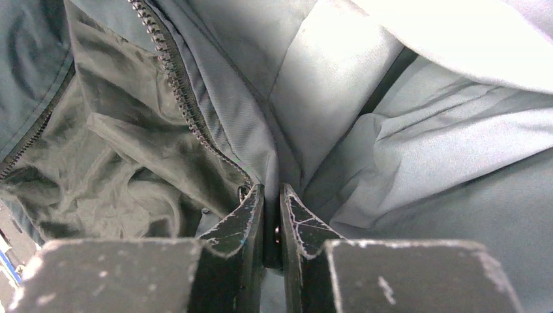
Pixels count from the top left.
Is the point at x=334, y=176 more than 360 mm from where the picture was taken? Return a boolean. false
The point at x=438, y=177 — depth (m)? ~0.111 m
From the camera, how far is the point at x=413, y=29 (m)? ~0.104 m
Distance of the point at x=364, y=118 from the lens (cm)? ~15.6 cm
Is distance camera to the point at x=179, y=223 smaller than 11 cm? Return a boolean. false
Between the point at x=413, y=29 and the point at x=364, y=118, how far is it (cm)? ~5.8 cm
